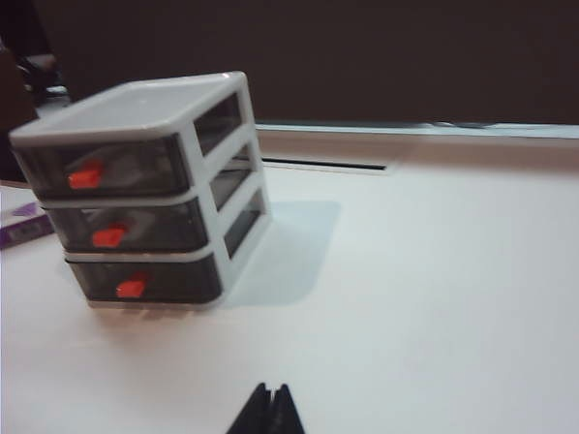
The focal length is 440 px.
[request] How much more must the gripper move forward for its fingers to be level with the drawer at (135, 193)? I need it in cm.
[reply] 21.6 cm.
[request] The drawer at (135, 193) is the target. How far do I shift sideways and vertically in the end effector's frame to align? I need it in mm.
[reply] Left by 123 mm, down by 59 mm.
